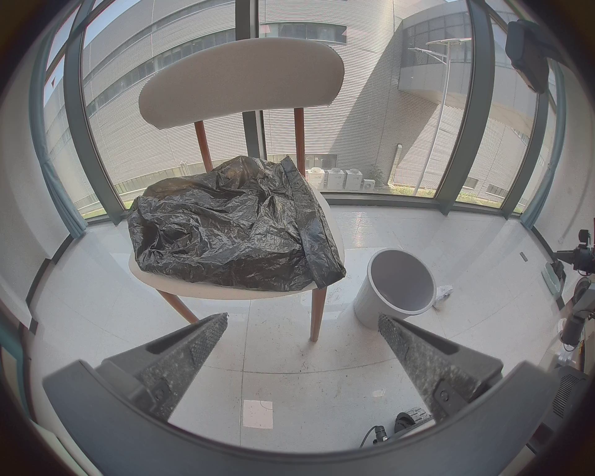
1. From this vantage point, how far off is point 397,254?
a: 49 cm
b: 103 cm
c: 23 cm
a
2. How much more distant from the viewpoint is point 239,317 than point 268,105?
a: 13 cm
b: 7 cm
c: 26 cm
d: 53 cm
c
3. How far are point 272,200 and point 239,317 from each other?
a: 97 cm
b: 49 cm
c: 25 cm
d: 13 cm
b
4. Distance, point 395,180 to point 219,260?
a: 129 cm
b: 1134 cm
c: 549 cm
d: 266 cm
a
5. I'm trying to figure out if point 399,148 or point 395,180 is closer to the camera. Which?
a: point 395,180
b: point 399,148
b
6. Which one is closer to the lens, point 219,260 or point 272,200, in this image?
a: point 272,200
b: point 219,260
b
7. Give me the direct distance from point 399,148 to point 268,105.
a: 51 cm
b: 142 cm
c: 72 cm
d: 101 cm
d
